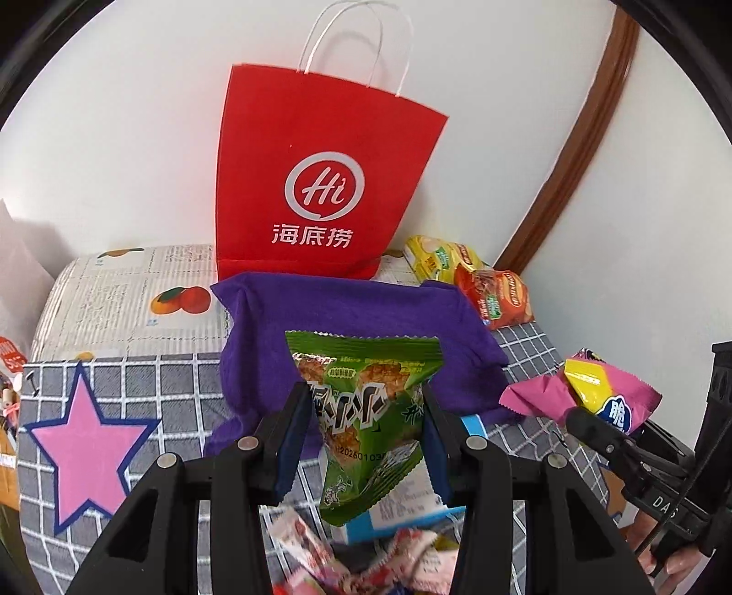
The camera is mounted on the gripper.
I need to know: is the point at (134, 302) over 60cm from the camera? No.
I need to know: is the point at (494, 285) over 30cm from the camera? Yes.
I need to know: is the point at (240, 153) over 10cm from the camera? Yes.
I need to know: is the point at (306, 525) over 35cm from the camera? No.
